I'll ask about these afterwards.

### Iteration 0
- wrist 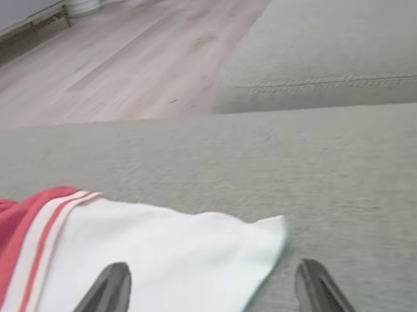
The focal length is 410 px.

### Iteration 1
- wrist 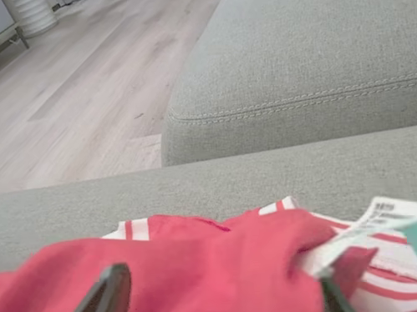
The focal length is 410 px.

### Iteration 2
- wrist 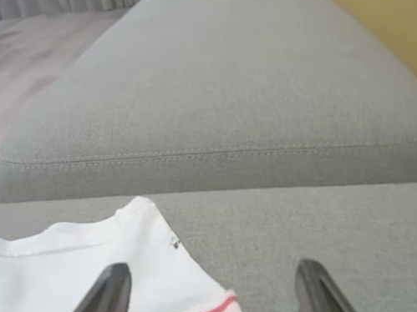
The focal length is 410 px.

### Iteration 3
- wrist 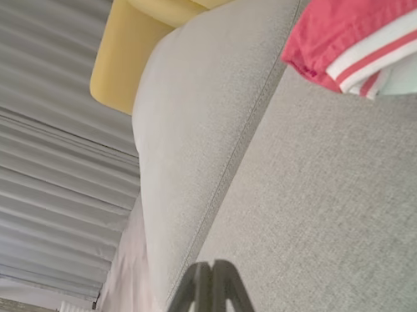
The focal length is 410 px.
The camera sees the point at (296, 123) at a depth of 31.0 centimeters.
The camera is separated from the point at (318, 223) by 22.3 centimeters.
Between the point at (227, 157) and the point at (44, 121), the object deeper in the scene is the point at (44, 121).
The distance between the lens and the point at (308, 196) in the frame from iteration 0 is 21.2 centimeters.
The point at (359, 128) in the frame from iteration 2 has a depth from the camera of 43.7 centimeters.
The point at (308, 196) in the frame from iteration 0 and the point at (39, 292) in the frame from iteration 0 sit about 13.8 centimeters from each other.
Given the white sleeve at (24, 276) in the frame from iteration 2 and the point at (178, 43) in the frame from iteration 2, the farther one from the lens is the point at (178, 43) in the frame from iteration 2.
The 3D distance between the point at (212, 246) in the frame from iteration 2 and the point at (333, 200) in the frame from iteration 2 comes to 10.1 centimeters.
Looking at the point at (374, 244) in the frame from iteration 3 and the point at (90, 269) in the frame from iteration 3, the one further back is the point at (90, 269) in the frame from iteration 3.
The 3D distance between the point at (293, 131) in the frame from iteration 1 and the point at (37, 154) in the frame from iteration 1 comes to 117.3 centimeters.
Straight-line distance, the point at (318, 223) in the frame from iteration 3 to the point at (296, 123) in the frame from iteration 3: 10.5 centimeters.
